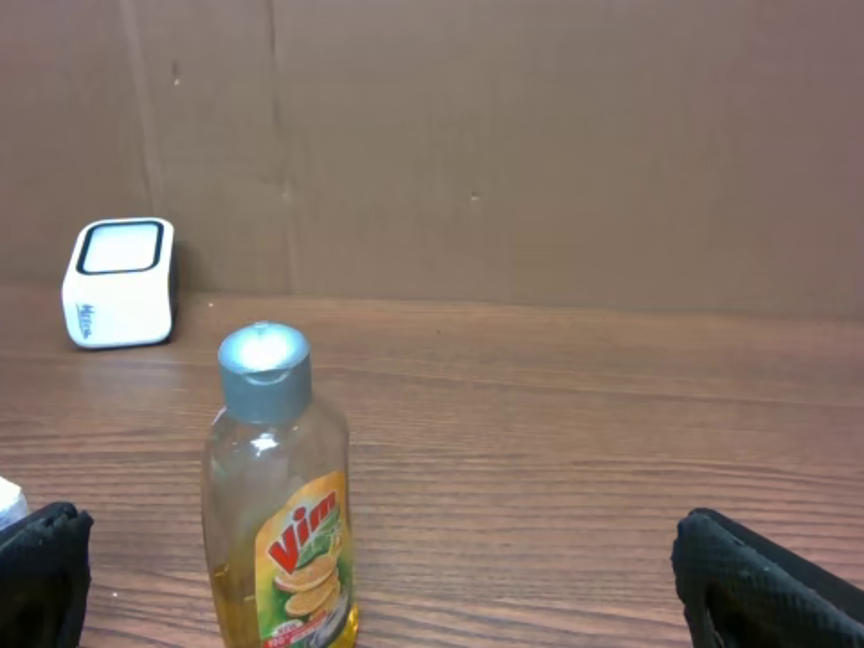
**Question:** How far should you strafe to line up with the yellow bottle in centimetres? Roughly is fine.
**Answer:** 4 cm left.

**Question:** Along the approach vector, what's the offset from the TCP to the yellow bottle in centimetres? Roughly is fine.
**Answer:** 9 cm.

